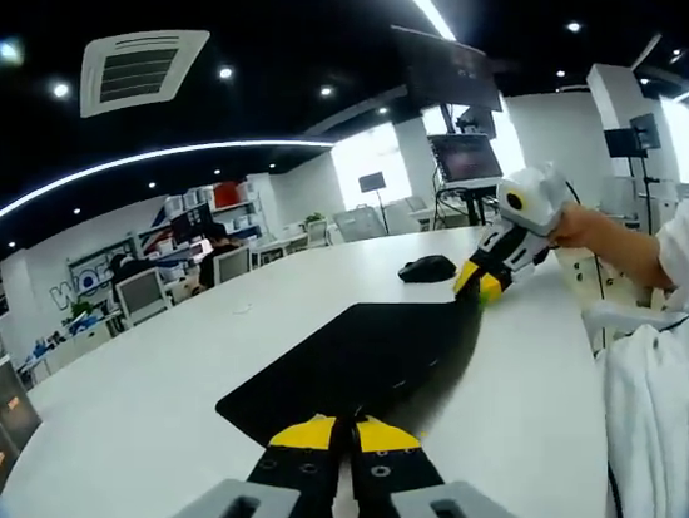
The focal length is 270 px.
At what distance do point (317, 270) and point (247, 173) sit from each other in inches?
224.95

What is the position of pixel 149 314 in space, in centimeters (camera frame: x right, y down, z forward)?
(-169.2, 41.7, 179.2)

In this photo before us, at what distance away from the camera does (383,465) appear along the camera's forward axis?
64 millimetres

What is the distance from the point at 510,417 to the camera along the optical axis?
0.120 meters

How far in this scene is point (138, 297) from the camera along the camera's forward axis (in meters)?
1.740

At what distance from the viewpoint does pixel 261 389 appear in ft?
0.745

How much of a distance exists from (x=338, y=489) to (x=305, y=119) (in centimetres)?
503.2

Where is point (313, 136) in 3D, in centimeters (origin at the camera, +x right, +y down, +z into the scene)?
(-64.6, -264.1, 519.0)

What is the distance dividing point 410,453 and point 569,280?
0.353 m

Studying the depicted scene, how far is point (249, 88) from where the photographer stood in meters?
2.764

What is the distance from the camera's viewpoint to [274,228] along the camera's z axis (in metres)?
5.991

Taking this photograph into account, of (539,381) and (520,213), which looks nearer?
(539,381)

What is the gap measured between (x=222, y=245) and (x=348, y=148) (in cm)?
455.4

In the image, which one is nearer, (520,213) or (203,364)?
(520,213)

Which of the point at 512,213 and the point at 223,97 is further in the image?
the point at 223,97

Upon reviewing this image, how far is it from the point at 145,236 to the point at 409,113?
18.339ft

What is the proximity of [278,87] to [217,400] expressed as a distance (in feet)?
12.546

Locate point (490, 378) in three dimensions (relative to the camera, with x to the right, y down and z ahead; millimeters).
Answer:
(112, 87, 163)

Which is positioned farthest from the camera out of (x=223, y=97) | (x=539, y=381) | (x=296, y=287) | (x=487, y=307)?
(x=223, y=97)

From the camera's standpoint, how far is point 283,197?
6.399m

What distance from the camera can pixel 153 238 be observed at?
4.066m

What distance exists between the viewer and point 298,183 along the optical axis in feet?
20.527

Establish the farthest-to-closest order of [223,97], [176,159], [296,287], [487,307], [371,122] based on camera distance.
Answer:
[371,122] → [176,159] → [223,97] → [296,287] → [487,307]
